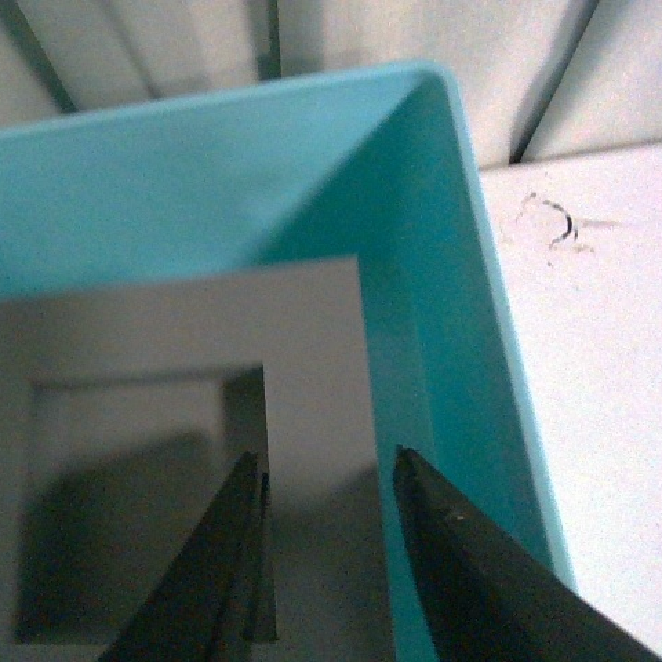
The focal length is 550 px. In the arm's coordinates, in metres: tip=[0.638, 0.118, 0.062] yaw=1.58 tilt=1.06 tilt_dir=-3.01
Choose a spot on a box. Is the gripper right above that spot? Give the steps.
Box: pixel (93, 179)
Spot straight below the gripper: (301, 460)
Offset right in the picture ≈ -0.080 m
Offset up in the picture ≈ 0.123 m
Picture right, in the arm's axes = (cos(yaw), sin(yaw)) = (cos(1.58), sin(1.58)) = (-0.009, 1.000)
Picture up, in the arm's axes = (-sin(yaw), cos(yaw)) = (-1.000, -0.009)
Move = offset right × picture right + offset up × picture up = -0.080 × (-0.009, 1.000) + 0.123 × (-1.000, -0.009) = (-0.122, -0.081) m
Goal = tip + move = (0.638, 0.118) + (-0.122, -0.081) = (0.516, 0.037) m
Length of the move = √((-0.122)² + (-0.081)²) = 0.146 m
Lined up (within 0.02 m)? 0.146 ≥ 0.02, so no
